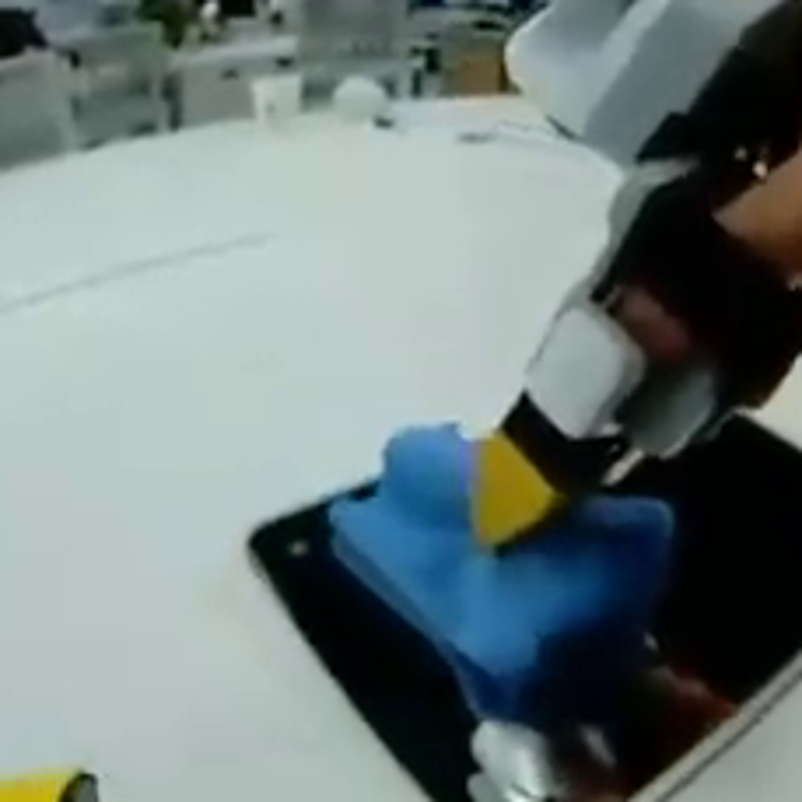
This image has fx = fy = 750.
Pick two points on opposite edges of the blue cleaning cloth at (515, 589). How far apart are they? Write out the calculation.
Physical size ≈ 11.2 cm
Endpoints: (334, 525), (647, 636)
Apparent size = √((647 − 334)² + (636 − 525)²) = 332 px
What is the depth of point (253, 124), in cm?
103.0
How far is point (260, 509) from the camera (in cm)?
28.4
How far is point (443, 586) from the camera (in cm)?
23.3
